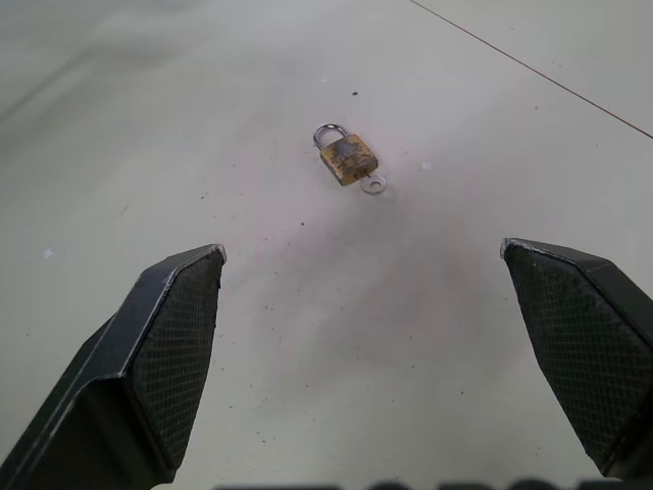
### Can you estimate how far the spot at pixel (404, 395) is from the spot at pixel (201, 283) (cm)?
8.6 centimetres.

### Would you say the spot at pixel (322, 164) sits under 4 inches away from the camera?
No.

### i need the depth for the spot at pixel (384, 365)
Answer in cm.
14.5 centimetres.

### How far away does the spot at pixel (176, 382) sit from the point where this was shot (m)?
0.068 metres.

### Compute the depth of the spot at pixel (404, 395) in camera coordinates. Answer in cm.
13.6 centimetres.

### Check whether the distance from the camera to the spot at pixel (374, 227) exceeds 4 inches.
Yes.

